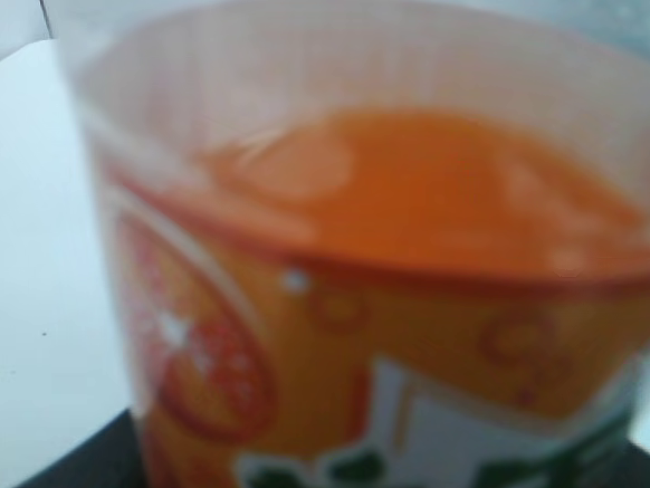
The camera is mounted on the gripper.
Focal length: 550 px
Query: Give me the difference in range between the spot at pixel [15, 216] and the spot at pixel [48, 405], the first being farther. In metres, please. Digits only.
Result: 0.076
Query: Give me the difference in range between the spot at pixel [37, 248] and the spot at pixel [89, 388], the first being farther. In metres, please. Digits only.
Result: 0.054
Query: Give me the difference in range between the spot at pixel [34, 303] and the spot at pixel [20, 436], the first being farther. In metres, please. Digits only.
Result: 0.043
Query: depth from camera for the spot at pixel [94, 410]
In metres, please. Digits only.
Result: 0.190
